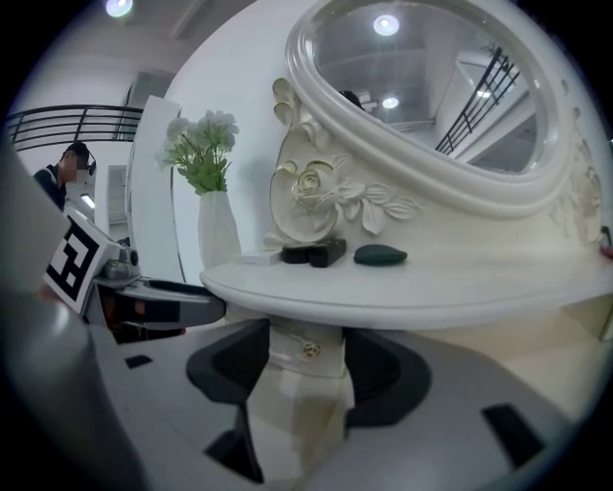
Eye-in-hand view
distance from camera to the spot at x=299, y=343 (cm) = 9.8
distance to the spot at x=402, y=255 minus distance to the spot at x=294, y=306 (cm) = 4.7
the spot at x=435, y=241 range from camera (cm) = 13.7
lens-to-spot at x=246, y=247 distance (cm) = 35.6
